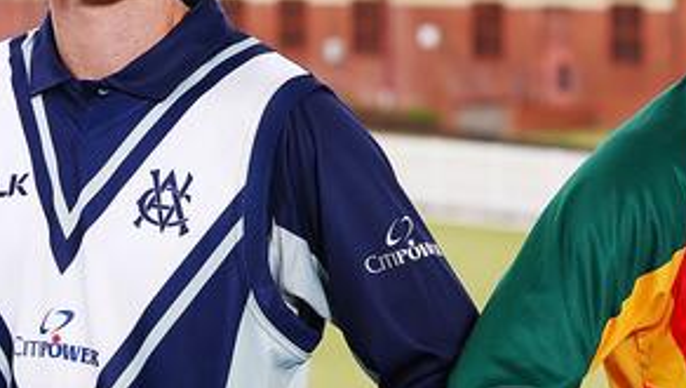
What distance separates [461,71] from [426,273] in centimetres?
3205

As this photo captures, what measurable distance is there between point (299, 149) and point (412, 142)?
20639 millimetres

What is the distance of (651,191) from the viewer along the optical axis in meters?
3.00

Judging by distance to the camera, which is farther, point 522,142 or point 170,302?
point 522,142

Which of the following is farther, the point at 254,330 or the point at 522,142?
the point at 522,142

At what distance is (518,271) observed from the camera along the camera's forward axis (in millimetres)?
3035

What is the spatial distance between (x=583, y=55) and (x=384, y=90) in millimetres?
3802

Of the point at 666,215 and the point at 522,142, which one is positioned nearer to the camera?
the point at 666,215

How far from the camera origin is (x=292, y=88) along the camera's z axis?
3089 millimetres

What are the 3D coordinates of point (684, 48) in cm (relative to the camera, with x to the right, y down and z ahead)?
(545, -232, 3271)

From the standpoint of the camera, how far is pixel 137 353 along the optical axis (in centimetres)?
305

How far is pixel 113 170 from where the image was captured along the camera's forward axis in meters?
3.12

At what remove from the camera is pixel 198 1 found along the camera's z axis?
3244mm

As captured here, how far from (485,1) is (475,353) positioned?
31.9 meters

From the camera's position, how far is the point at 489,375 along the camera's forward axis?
2.99m

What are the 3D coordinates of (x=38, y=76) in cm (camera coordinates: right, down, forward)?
(-47, -18, 322)

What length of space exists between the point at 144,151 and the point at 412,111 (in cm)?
3215

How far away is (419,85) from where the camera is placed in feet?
116

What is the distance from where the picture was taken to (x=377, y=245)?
3.02 meters

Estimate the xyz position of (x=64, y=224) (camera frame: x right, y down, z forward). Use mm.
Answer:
(-415, 45, 3124)

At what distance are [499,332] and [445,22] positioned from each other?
105ft
